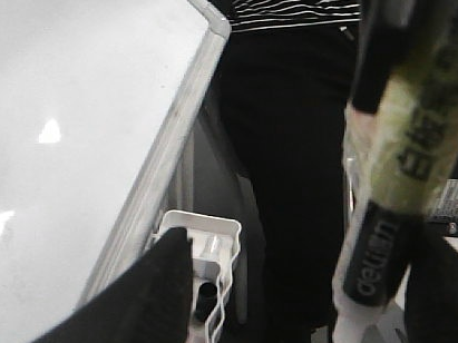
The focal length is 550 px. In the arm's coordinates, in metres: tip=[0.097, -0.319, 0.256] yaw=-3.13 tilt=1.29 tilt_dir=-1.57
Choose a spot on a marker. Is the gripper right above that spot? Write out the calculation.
Marker: pixel (413, 135)
Spot straight below the gripper: (300, 267)
Error right in the image ≈ 0.015 m
Error up in the image ≈ -0.004 m
Image right, in the arm's axes = (cos(yaw), sin(yaw)) = (cos(-3.13), sin(-3.13)) = (-1.000, -0.012)
Image up, in the arm's axes = (-sin(yaw), cos(yaw)) = (0.012, -1.000)
Move = error right · image right + error up · image up = 0.015 · (-1.000, -0.012) + (-0.004) · (0.012, -1.000) = (-0.015, 0.004) m
New position = tip + move = (0.097, -0.319) + (-0.015, 0.004) = (0.082, -0.315) m
Length of the move = √((-0.015)² + 0.004²) = 0.016 m
Lined up (within 0.02 m)? 0.016 < 0.02, so yes
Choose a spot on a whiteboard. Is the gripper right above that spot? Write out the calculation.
Whiteboard: pixel (47, 89)
Spot straight below the gripper: (300, 267)
Error right in the image ≈ -0.131 m
Error up in the image ≈ 0.178 m
Image right, in the arm's axes = (cos(yaw), sin(yaw)) = (cos(-3.13), sin(-3.13)) = (-1.000, -0.012)
Image up, in the arm's axes = (-sin(yaw), cos(yaw)) = (0.012, -1.000)
Move = error right · image right + error up · image up = -0.131 · (-1.000, -0.012) + 0.178 · (0.012, -1.000) = (0.133, -0.176) m
New position = tip + move = (0.097, -0.319) + (0.133, -0.176) = (0.230, -0.495) m
Length of the move = √(0.133² + (-0.176)²) = 0.221 m
Lined up (within 0.02 m)? 0.221 ≥ 0.02, so no
